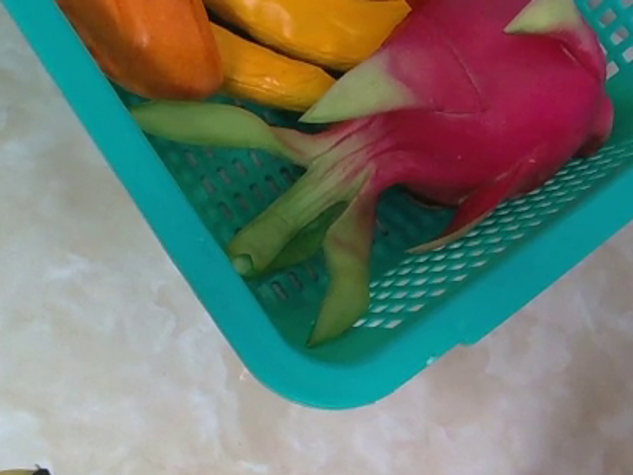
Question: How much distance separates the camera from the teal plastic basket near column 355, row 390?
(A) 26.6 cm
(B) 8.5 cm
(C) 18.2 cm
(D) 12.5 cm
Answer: C

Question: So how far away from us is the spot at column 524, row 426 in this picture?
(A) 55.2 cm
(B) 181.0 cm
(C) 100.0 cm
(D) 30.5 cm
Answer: D

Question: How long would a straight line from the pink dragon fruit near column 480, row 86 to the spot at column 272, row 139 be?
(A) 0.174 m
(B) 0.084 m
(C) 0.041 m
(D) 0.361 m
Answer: B

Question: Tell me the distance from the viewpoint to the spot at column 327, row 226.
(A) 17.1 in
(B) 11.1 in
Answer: B

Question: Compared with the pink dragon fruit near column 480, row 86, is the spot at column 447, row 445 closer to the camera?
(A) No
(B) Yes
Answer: A

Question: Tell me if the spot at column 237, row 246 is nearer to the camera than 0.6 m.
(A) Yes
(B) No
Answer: A

